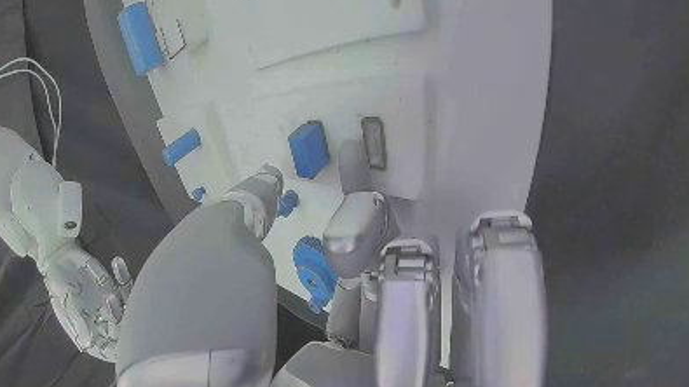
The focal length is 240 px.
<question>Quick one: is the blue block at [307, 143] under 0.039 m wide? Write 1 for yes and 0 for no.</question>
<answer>1</answer>
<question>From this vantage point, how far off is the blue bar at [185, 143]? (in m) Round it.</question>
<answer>Its depth is about 0.20 m.</answer>
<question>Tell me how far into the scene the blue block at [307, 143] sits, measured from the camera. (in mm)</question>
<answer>Depth: 122 mm.</answer>
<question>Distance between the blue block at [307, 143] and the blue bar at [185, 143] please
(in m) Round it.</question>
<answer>It's about 0.15 m.</answer>
